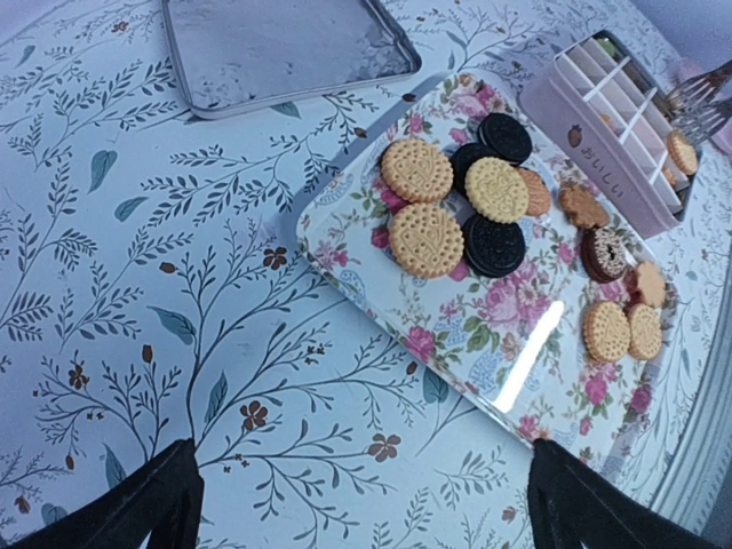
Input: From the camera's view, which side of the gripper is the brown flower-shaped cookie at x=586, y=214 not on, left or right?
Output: left
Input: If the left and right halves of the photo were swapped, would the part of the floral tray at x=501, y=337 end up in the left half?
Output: yes
